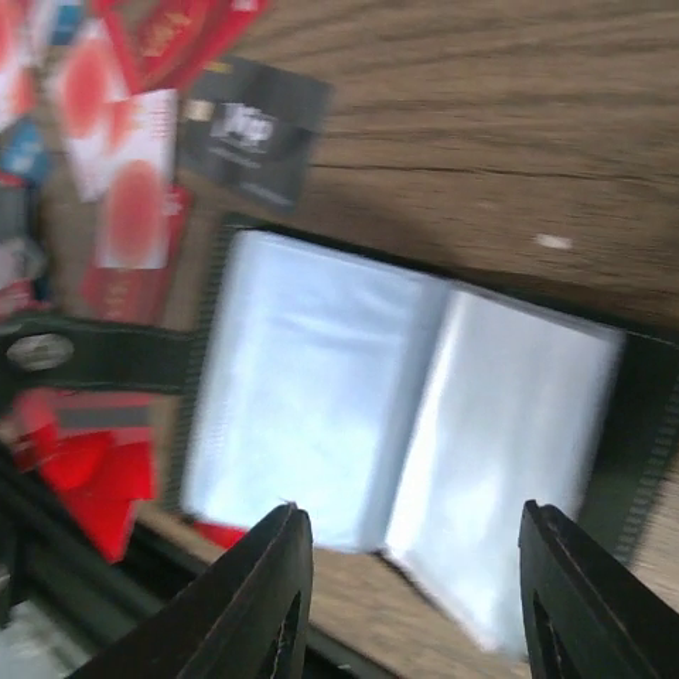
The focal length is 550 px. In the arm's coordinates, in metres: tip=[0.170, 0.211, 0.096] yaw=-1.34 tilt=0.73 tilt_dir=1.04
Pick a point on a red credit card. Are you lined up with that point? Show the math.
Red credit card: at (164, 50)
Spot straight below the gripper: (547, 474)
Error right in the image ≈ -0.188 m
Error up in the image ≈ 0.181 m
Image right, in the arm's axes = (cos(yaw), sin(yaw)) = (cos(-1.34), sin(-1.34)) = (0.229, -0.973)
Image up, in the arm's axes = (-sin(yaw), cos(yaw)) = (0.973, 0.229)
Move = error right * image right + error up * image up = -0.188 * (0.229, -0.973) + 0.181 * (0.973, 0.229) = (0.133, 0.224) m
New position = tip + move = (0.170, 0.211) + (0.133, 0.224) = (0.303, 0.435) m
Length of the move = sqrt(0.133^2 + 0.224^2) = 0.261 m
Lined up (within 0.02 m)? 0.261 >= 0.02, so no
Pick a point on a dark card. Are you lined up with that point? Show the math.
Dark card: at (253, 116)
Spot straight below the gripper: (547, 474)
Error right in the image ≈ -0.128 m
Error up in the image ≈ 0.135 m
Image right, in the arm's axes = (cos(yaw), sin(yaw)) = (cos(-1.34), sin(-1.34)) = (0.229, -0.973)
Image up, in the arm's axes = (-sin(yaw), cos(yaw)) = (0.973, 0.229)
Move = error right * image right + error up * image up = -0.128 * (0.229, -0.973) + 0.135 * (0.973, 0.229) = (0.102, 0.155) m
New position = tip + move = (0.170, 0.211) + (0.102, 0.155) = (0.272, 0.366) m
Length of the move = sqrt(0.102^2 + 0.155^2) = 0.186 m
Lined up (within 0.02 m)? 0.186 >= 0.02, so no
